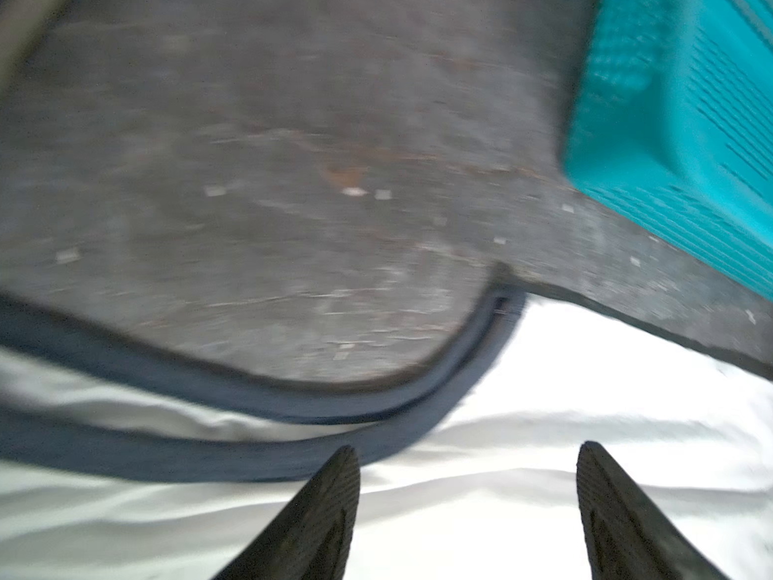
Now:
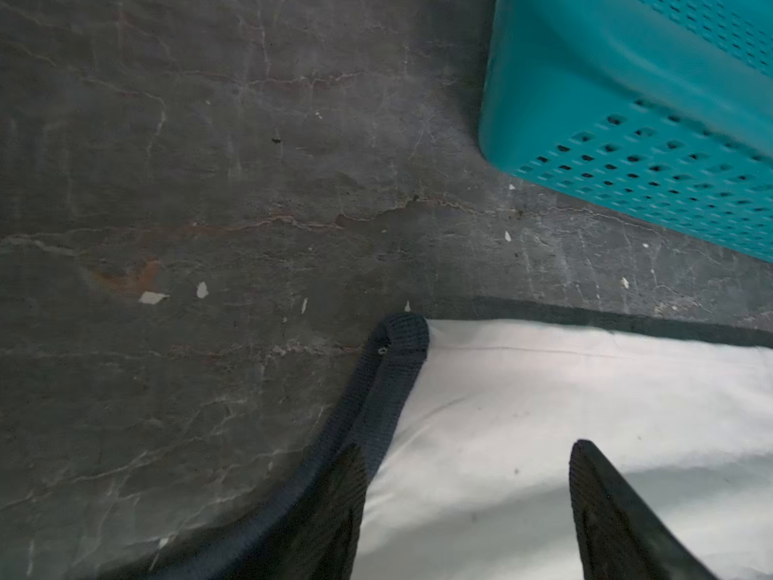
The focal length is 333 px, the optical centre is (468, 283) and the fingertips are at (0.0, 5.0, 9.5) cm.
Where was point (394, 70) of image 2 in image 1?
[517, 67]
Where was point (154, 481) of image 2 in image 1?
[346, 308]
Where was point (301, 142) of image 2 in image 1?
[452, 106]
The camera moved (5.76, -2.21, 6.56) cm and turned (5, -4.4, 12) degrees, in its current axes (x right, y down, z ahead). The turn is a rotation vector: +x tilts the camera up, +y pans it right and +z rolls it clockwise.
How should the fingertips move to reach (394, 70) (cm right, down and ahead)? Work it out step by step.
In image 1: (517, 67)
Lens distortion: small
Corrected for the turn = (517, 67) rotated by (-5, 4.4, -12) degrees = (499, 97)
Shift in x = 499 − 394 = 105 px
Pixels from centre = 499 − 468 = 31 px
Depth = (focal length × move right − pixels from centre × move ahead) ÷ shift = (333 × 5.76 − 31 × 6.56) ÷ 105 = (1918.08 − 203.36) ÷ 105 = 1714.72 ÷ 105 = 16.3 cm
Right of the camera ≈ -3.7 cm
Down from the camera ≈ -9.7 cm
Offset = (right, down, depth) − fingertips = (-3.7, -9.7, 16.3) − (0.0, 5.0, 9.5) = (-3.7, -14.7, 6.8) cm
Between the fingers? no
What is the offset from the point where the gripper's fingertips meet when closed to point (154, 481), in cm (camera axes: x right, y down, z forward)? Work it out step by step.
In image 1: (346, 308)
Lens distortion: small
Corrected for the turn = (346, 308) rotated by (-5, 4.4, -12) degrees = (383, 358)
Shift in x = 383 − 154 = 229 px
Pixels from centre = 383 − 468 = -85 px
Depth = (focal length × move right − pixels from centre × move ahead) ÷ shift = (333 × 5.76 − (-85) × 6.56) ÷ 229 = (1918.08 − (-557.6)) ÷ 229 = 2475.68 ÷ 229 = 10.8 cm
Right of the camera ≈ -10.2 cm
Down from the camera ≈ 6.0 cm
Offset = (right, down, depth) − fingertips = (-10.2, 6.0, 10.8) − (0.0, 5.0, 9.5) = (-10.2, 1.0, 1.3) cm
Between the fingers? no
